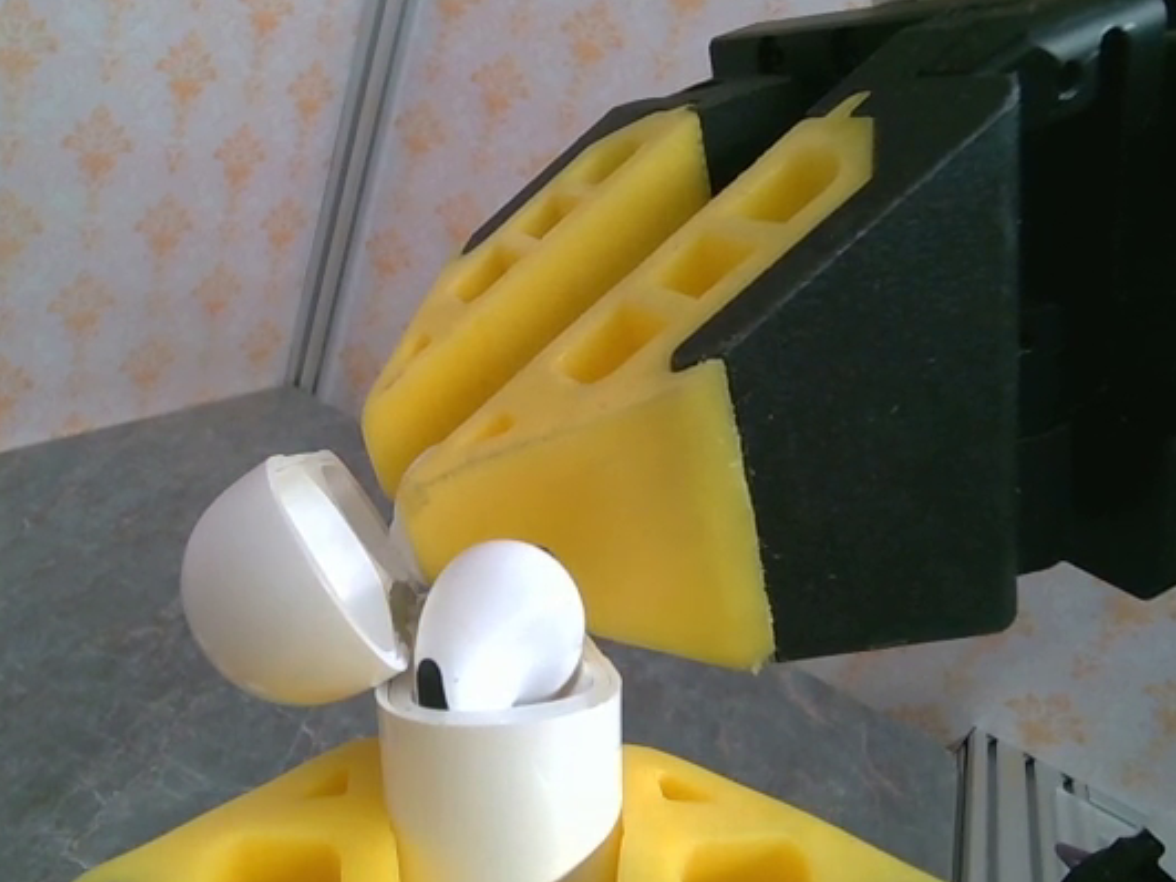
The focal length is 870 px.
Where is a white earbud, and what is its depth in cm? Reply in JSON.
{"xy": [499, 643], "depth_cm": 7.0}
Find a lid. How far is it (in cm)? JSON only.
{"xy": [293, 561], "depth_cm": 6.5}
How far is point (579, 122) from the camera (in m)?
0.76
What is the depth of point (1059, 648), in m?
0.67
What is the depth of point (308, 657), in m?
0.07
